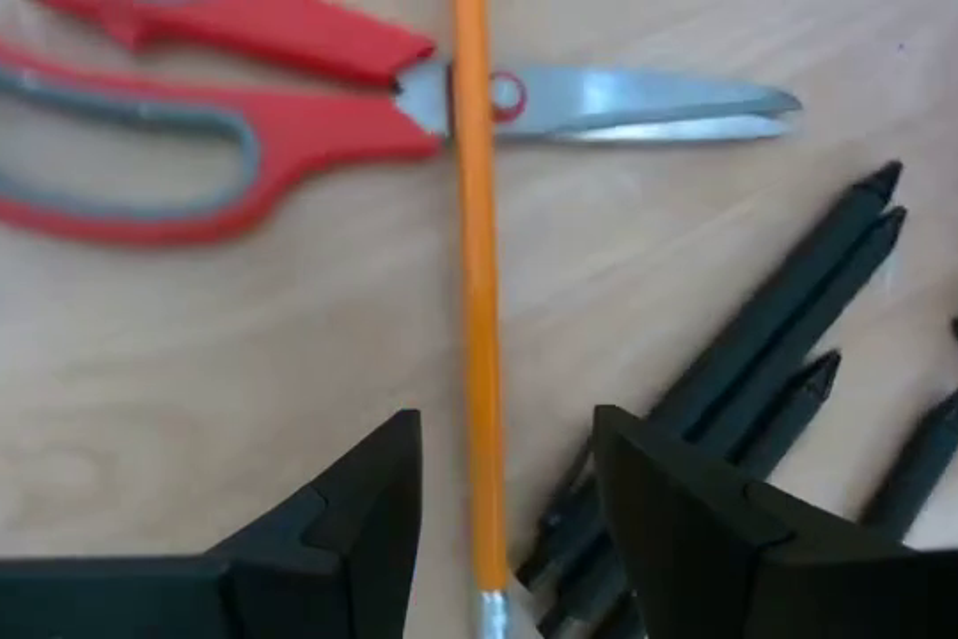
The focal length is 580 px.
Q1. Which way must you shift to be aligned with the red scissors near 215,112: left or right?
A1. left

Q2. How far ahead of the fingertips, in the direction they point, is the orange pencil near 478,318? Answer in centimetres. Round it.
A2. 2 cm

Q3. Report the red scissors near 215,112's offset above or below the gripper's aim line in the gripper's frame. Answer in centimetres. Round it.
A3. up: 6 cm

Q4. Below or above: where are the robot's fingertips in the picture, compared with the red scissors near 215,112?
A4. below

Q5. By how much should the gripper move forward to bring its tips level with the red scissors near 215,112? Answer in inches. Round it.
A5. 1 in

